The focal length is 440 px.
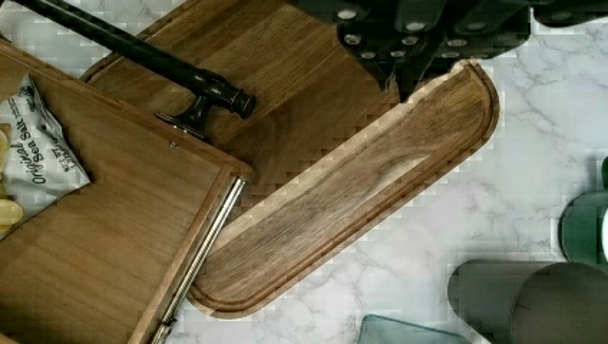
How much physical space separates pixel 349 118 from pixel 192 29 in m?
0.197

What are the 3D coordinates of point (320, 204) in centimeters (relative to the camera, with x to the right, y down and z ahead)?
(1.0, 3.9, 47.2)

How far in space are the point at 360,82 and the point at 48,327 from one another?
1.334 feet

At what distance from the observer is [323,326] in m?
0.472

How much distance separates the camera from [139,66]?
47.9 cm

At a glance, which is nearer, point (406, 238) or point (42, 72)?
point (42, 72)

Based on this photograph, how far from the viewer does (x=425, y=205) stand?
486 millimetres

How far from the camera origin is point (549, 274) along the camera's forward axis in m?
0.325

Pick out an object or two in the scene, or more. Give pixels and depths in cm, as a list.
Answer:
- dark wooden tray (359,194): 47.4 cm

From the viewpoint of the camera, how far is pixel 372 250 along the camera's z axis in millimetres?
481

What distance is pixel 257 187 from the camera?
472mm

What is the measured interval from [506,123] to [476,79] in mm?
61

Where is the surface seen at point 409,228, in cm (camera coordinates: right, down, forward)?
(10.8, 6.7, 48.3)

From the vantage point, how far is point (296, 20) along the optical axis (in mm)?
490

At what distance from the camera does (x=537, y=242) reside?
1.588 feet

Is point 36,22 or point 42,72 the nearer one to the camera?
point 42,72

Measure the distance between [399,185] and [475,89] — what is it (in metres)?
0.134
